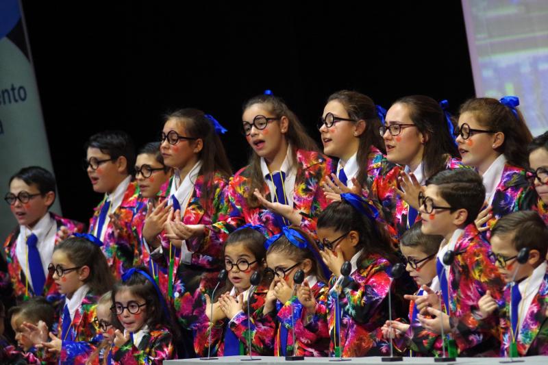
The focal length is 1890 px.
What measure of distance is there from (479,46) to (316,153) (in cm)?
159

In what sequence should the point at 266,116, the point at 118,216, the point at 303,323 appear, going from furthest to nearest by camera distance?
the point at 118,216, the point at 266,116, the point at 303,323

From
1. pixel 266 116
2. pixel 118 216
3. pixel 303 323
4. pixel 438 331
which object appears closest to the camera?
pixel 438 331

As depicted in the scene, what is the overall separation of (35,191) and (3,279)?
1.98ft

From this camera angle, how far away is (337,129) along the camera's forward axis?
905 centimetres

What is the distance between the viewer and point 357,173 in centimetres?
883

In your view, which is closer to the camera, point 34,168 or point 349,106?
point 349,106

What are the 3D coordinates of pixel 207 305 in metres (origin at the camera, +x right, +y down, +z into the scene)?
(-0.31, 0.58, 8.82)

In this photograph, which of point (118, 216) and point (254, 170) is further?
point (118, 216)

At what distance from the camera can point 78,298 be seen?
10.3 metres

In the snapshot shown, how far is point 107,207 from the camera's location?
11750 millimetres

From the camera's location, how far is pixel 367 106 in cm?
921

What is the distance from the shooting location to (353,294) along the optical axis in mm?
7426

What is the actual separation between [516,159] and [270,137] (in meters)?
1.92

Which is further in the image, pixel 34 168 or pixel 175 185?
pixel 34 168

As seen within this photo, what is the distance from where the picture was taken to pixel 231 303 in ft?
28.0

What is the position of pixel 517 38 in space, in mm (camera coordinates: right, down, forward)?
(1325, -786, 10266)

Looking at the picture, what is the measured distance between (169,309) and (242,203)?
25.3 inches

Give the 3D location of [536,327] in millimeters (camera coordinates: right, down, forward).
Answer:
(845, 468, 6086)

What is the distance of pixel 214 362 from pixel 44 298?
4.63m

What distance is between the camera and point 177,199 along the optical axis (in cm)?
987

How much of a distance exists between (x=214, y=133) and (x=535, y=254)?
415 centimetres

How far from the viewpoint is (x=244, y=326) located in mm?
8266
